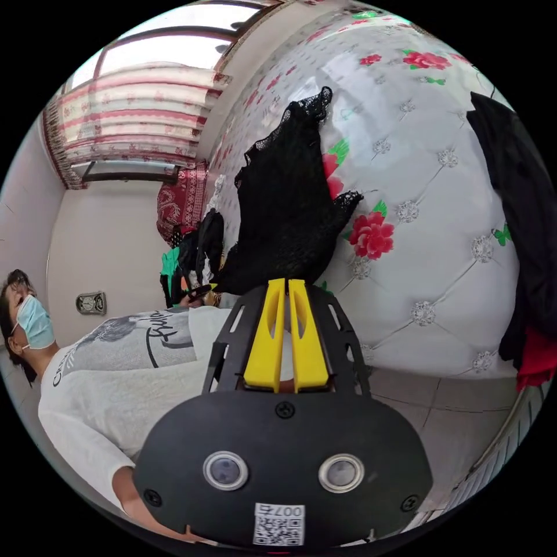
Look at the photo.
point <401, 321> depth estimate	8.2in
point <222, 298> range from camera	36.9in
point <178, 277> farther than point <377, 271> by	36.5in
closer one (point <296, 404>, point <395, 259>)	point <296, 404>
point <227, 213> distance from lens	37.1in
